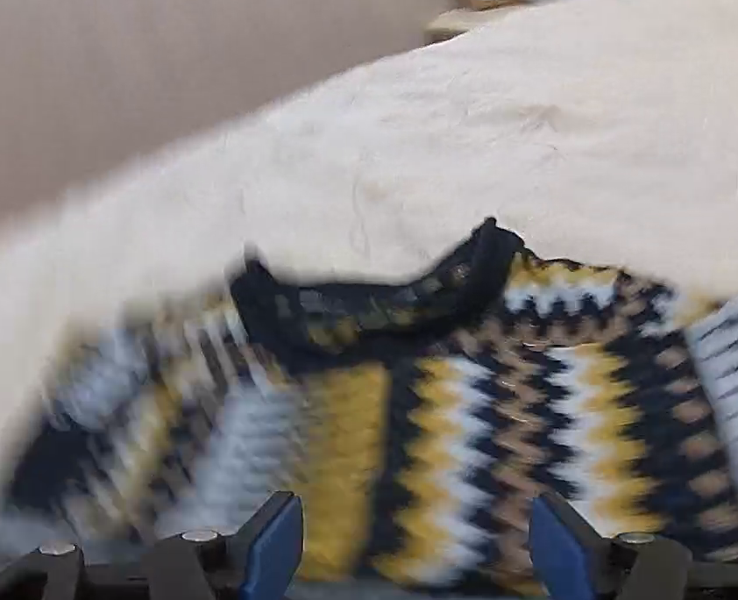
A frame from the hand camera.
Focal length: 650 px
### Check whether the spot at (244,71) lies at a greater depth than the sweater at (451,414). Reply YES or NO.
YES

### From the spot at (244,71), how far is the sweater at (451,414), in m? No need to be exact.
approx. 1.26m

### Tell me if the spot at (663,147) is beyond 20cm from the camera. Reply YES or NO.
YES

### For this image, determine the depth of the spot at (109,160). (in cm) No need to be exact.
approx. 130cm

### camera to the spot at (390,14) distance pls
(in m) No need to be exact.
approx. 1.41m

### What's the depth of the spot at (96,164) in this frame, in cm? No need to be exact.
approx. 129cm

